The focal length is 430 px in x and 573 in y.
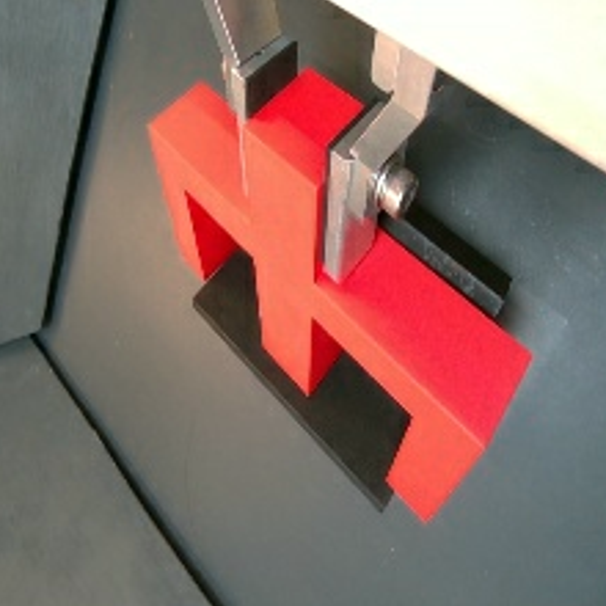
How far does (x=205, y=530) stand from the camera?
0.29 m

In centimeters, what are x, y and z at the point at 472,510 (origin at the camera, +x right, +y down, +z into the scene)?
(7.9, 7.3, 20.3)

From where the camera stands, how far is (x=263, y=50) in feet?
0.43

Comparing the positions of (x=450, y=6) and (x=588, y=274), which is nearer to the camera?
(x=450, y=6)

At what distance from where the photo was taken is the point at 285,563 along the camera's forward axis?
10.23 inches

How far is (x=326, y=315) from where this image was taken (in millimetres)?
150

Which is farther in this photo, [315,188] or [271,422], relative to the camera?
[271,422]

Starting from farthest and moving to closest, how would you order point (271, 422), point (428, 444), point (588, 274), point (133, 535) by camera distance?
point (133, 535) > point (271, 422) > point (588, 274) > point (428, 444)

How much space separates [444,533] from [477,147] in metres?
0.14

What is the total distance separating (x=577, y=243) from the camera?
0.567 feet

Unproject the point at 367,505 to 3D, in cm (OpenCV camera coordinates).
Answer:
(3.4, 8.1, 22.9)

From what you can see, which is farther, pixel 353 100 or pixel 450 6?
pixel 353 100

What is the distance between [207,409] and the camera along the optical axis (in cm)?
27.5

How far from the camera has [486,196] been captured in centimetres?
18.6

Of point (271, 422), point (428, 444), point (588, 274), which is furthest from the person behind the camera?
point (271, 422)

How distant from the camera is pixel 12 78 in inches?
10.62

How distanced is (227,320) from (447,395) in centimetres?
11.9

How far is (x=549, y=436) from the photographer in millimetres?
185

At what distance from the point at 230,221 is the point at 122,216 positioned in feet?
0.53

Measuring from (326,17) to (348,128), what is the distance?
0.11 meters

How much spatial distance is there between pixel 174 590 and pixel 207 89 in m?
0.24

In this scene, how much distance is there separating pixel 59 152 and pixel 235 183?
198 millimetres

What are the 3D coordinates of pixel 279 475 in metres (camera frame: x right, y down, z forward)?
(-0.014, 0.077, 0.254)
